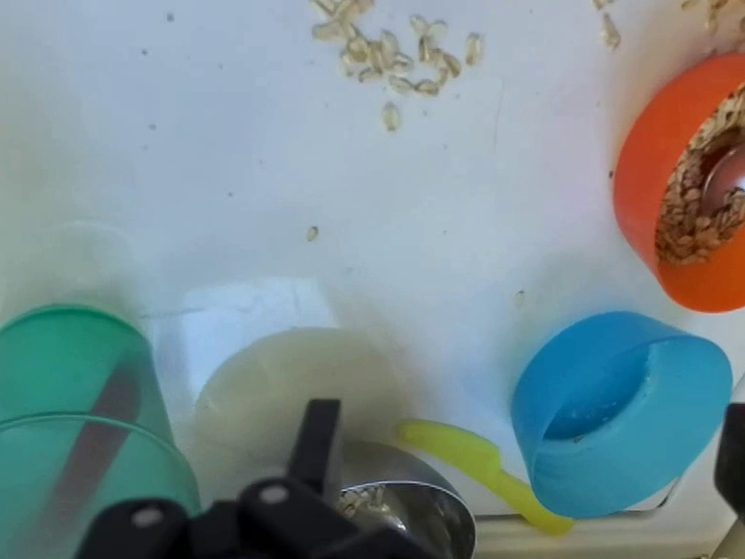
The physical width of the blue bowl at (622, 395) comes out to 11.3 cm.
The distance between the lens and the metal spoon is 33.7 cm.
